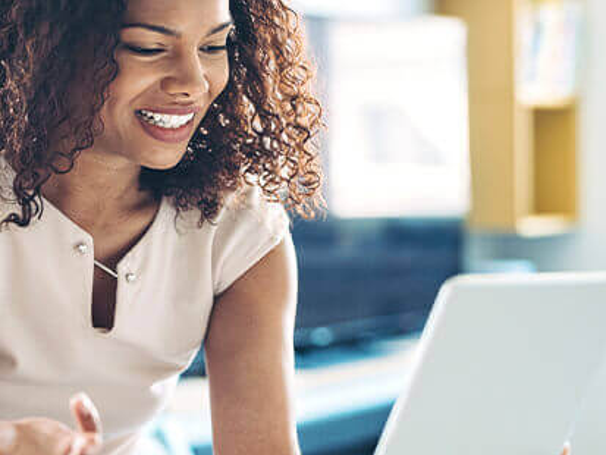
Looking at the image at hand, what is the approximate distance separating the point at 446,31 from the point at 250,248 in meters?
2.33

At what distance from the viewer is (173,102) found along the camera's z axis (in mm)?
1172

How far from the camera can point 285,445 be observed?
48.3 inches

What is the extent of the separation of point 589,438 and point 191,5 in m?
3.10

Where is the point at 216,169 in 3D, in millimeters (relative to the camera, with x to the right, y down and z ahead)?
(-96, -64, 1359)

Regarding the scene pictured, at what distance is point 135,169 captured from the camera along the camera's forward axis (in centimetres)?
130

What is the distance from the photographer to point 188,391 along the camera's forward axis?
2.70 m

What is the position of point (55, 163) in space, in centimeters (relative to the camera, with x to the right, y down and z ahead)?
(-25, -6, 122)

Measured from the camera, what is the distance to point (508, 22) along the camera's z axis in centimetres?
376

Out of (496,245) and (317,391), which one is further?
(496,245)

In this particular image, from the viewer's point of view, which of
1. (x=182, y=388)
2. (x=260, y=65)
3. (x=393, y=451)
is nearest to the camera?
(x=393, y=451)

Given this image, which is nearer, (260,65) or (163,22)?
(163,22)

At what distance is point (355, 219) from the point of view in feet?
10.5

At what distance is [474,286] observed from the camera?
2.61ft

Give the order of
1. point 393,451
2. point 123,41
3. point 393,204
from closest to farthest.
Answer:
point 393,451 → point 123,41 → point 393,204

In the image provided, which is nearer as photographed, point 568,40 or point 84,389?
point 84,389

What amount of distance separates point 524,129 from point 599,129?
0.97 ft

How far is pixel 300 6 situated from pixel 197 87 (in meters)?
2.16

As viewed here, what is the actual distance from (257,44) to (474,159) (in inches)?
99.7

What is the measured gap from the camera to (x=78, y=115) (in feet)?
3.87

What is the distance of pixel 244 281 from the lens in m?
1.31

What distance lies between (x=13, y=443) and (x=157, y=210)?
0.52m

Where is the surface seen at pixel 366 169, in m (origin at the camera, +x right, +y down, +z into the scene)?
(0.16, -0.15, 3.25)
